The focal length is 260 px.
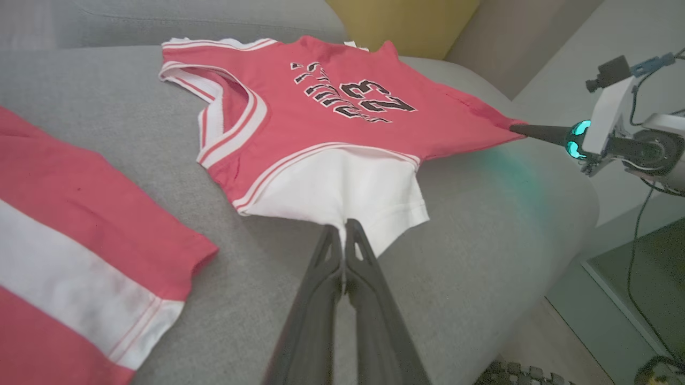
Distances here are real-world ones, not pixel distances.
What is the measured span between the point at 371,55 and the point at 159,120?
1.185 ft

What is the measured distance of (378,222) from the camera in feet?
0.489

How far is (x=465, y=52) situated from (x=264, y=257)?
2.904 ft

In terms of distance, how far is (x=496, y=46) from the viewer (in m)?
0.717

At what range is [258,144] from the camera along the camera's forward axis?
23.2 cm

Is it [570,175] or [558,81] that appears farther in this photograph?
[558,81]

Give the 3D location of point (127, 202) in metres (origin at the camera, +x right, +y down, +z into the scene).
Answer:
(-0.141, -0.001, 0.168)

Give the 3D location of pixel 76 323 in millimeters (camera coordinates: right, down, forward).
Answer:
(-135, 61, 125)

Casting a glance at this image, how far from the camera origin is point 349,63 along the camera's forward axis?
1.338 ft

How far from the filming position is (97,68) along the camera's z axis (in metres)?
0.255

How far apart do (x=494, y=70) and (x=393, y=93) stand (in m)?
0.555

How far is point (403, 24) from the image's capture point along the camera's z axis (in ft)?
2.041

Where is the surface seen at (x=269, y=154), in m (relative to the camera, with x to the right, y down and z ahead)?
(-0.062, -0.041, 0.220)

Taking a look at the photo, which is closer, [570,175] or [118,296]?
[118,296]

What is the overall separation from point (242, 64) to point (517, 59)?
743 millimetres

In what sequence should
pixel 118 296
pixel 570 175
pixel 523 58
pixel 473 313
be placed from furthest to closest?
pixel 523 58 > pixel 570 175 > pixel 473 313 > pixel 118 296

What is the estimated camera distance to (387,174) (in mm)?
175

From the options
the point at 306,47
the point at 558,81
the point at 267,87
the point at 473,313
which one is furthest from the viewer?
the point at 558,81

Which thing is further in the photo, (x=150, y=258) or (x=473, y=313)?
(x=473, y=313)

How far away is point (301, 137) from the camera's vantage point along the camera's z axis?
9.58 inches

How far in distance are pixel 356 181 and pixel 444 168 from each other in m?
0.219

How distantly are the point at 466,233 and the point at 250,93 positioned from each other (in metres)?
0.280

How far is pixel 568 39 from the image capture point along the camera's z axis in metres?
0.762
